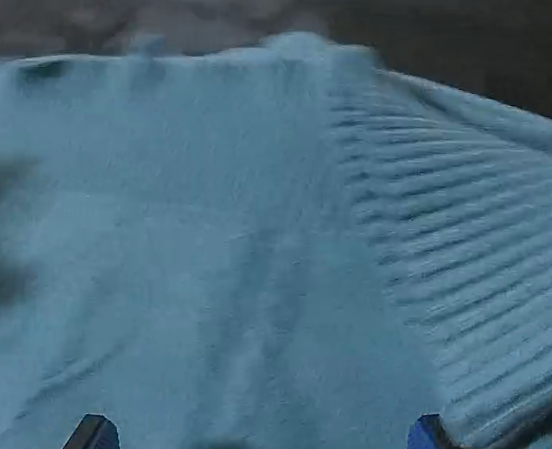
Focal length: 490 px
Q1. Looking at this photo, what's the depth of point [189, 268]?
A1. Approx. 170 millimeters

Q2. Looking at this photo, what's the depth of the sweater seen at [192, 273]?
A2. Approx. 169 millimeters

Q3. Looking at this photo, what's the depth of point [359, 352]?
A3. Approx. 143 millimeters

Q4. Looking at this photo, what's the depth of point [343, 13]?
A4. Approx. 250 millimeters

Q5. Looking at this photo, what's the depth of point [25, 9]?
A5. Approx. 388 millimeters

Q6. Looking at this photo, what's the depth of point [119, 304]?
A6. Approx. 167 millimeters

